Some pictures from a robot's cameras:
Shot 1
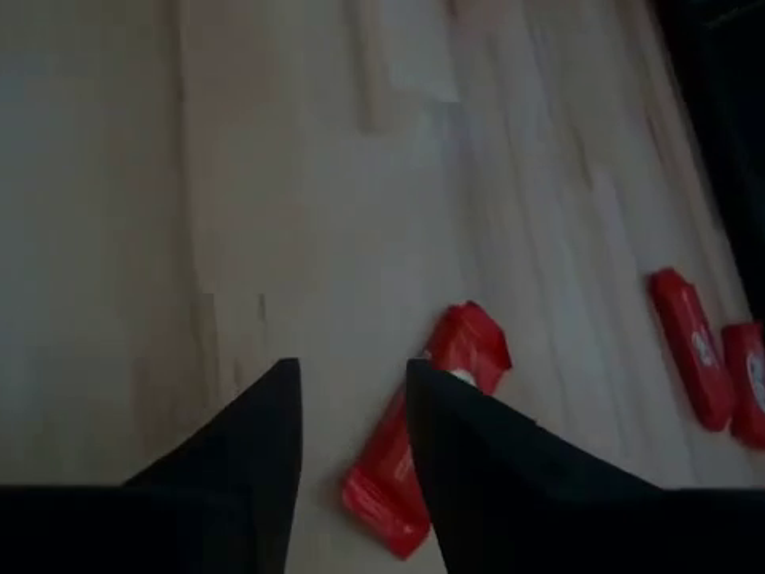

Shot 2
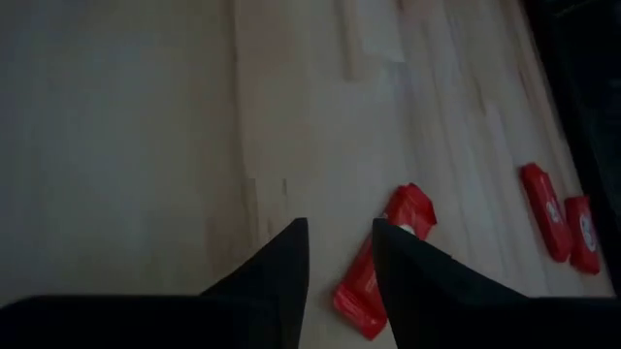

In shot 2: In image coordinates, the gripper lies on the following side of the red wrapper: left.
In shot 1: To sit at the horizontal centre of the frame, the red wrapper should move left.
